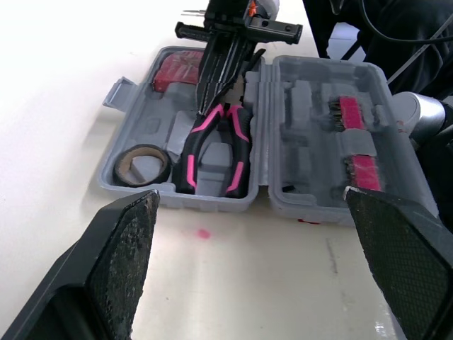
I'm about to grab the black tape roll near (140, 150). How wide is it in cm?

4

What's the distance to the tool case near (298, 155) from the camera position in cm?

23

